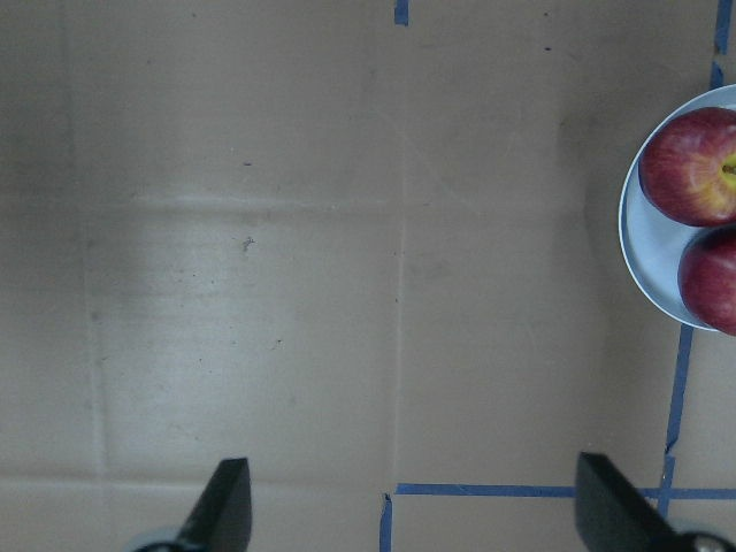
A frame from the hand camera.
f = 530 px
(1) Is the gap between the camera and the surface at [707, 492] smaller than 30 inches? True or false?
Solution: True
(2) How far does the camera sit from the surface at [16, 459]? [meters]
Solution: 0.449 meters
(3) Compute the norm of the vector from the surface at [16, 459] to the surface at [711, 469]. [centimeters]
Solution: 59.0 centimeters
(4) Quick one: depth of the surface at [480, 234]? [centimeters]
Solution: 41.5 centimeters
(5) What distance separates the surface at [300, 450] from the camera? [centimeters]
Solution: 44.6 centimeters
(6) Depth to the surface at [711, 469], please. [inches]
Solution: 17.6 inches
